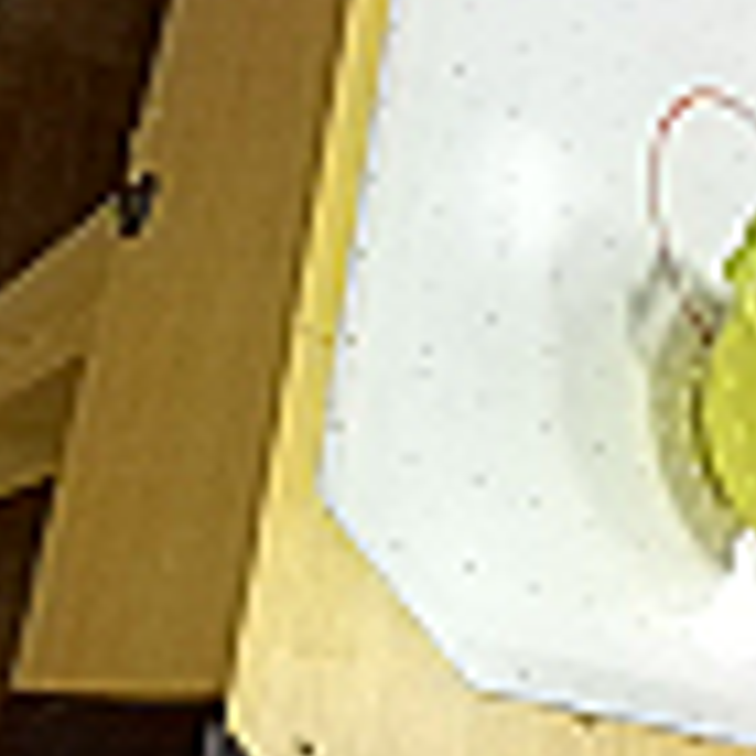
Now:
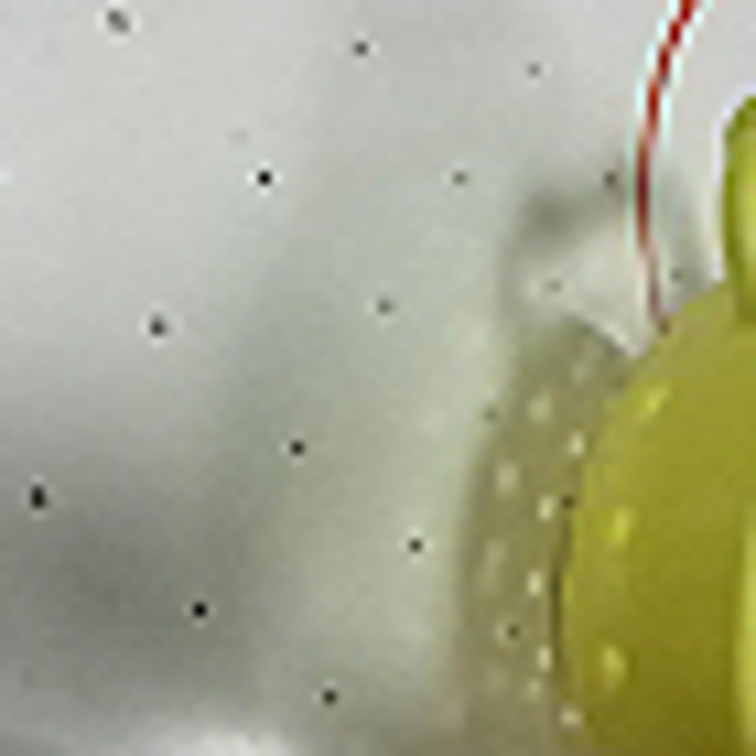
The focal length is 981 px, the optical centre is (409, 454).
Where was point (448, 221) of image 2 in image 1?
[606, 329]
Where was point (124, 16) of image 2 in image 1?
[492, 317]
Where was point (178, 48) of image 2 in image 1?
[508, 318]
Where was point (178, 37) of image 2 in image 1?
[507, 314]
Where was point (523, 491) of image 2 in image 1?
[673, 428]
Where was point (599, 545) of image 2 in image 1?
[730, 442]
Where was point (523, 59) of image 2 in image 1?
[605, 240]
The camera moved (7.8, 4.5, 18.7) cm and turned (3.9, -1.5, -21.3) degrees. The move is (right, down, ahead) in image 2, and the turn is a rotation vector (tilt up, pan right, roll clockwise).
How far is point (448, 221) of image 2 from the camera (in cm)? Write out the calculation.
Same point in image 1: (606, 329)
Lens distortion: small
Corrected for the turn = (606, 329) rotated by (-3.9, 1.5, 21.3) degrees = (651, 479)
Disparity in y = 479 − 221 = 258 px
Pixels from centre = 479 − 454 = 25 px
Depth = (focal length × move down − pixels from centre × move ahead) ÷ disparity = (981 × 4.5 − 25 × 18.7) ÷ 258 = (4414.5 − 467.5) ÷ 258 = 3947 ÷ 258 = 15.3 cm
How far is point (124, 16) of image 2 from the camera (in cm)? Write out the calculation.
Same point in image 1: (492, 317)
Lens distortion: small
Corrected for the turn = (492, 317) rotated by (-3.9, 1.5, 21.3) degrees = (549, 427)
Disparity in x = 549 − 124 = 425 px
Pixels from centre = 549 − 409 = 140 px
Depth = (focal length × move right − pixels from centre × move ahead) ÷ disparity = (981 × 7.8 − 140 × 18.7) ÷ 425 = (7651.8 − 2618) ÷ 425 = 5033.8 ÷ 425 = 11.8 cm
